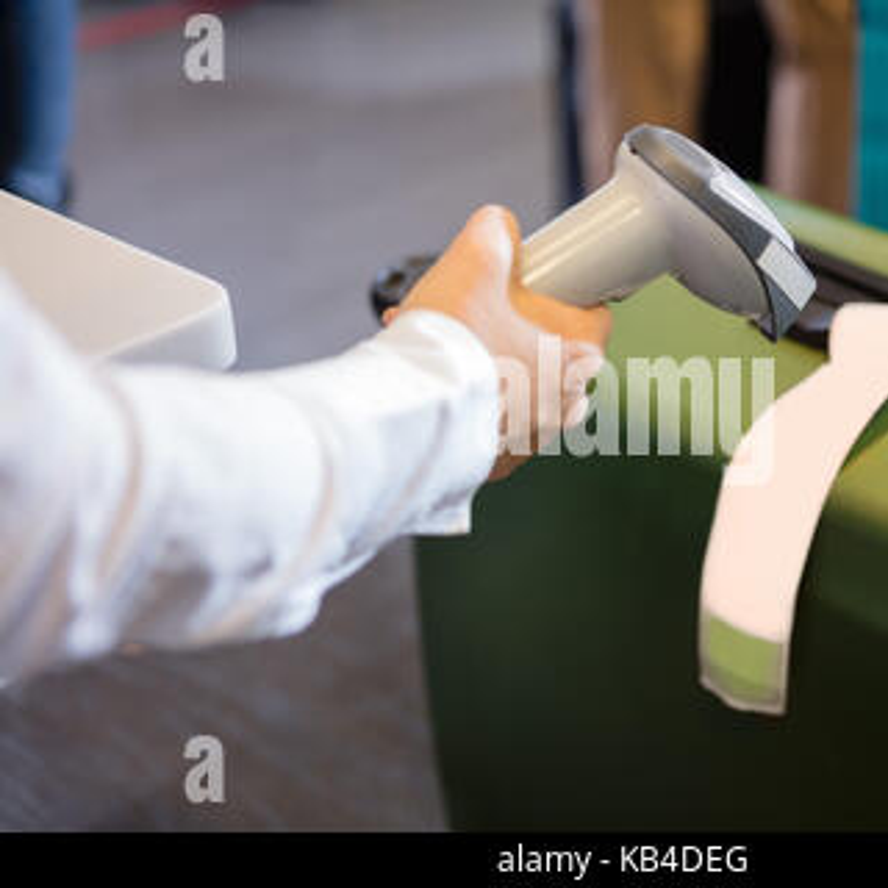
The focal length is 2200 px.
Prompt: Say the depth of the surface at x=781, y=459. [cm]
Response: 101.0

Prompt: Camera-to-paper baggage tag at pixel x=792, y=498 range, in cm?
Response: 100.1

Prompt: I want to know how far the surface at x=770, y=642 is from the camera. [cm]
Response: 100.8

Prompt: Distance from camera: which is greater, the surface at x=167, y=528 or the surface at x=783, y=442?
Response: surface at x=783, y=442

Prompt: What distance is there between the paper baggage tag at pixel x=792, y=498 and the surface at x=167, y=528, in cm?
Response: 32.1

